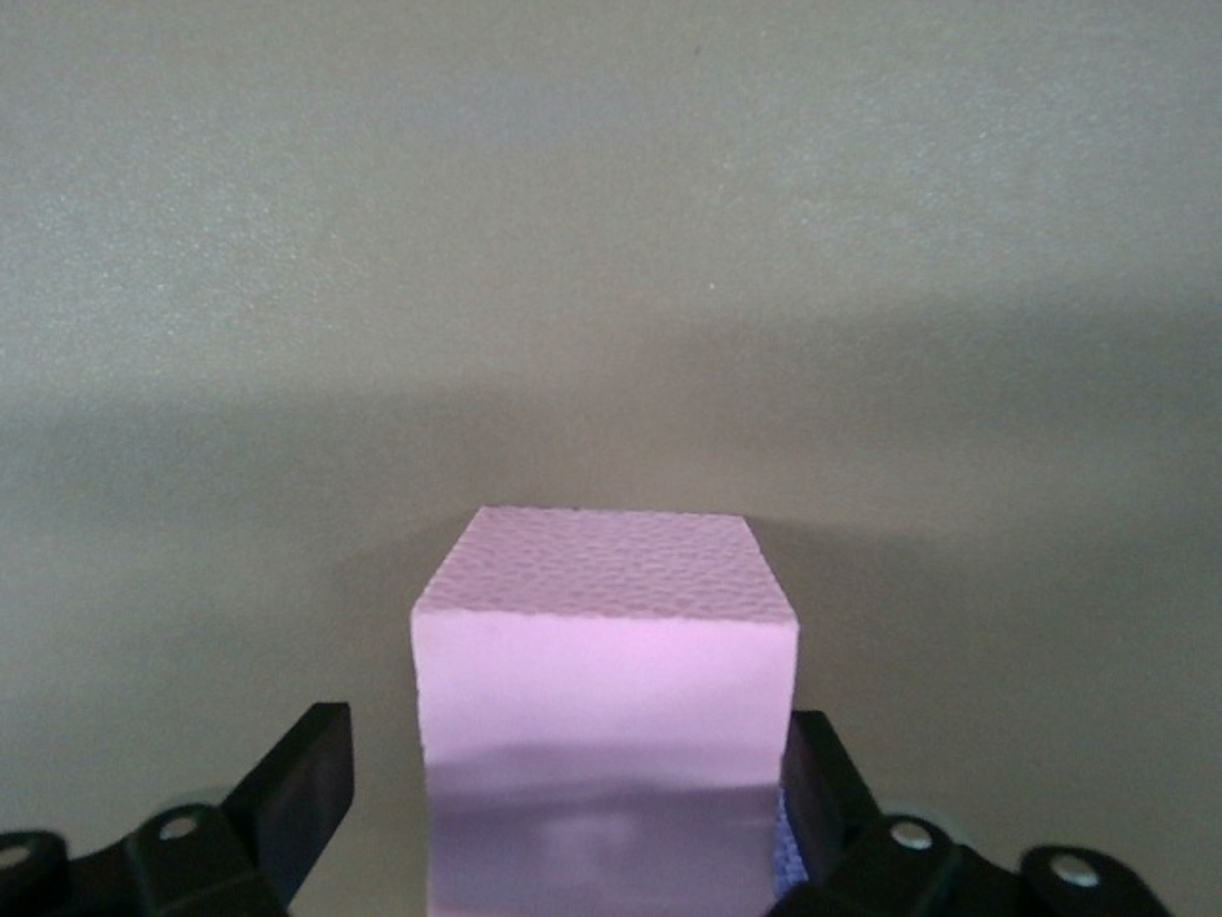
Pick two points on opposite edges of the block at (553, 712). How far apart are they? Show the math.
True size: about 5.6 cm
Opposite edges: (419, 712), (787, 712)
Size in the image = 787 - 419 = 368 px
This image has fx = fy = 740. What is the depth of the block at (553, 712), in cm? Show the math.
Depth = focal length * true size / size in the image = 740 * 5.6 / 368 = 11.3 cm
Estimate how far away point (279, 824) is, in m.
0.118
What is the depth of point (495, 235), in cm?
15.5
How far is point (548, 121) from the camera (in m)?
0.151
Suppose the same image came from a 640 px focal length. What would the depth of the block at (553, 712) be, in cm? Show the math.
Depth = focal length * true size / size in the image = 640 * 5.6 / 368 = 9.7 cm
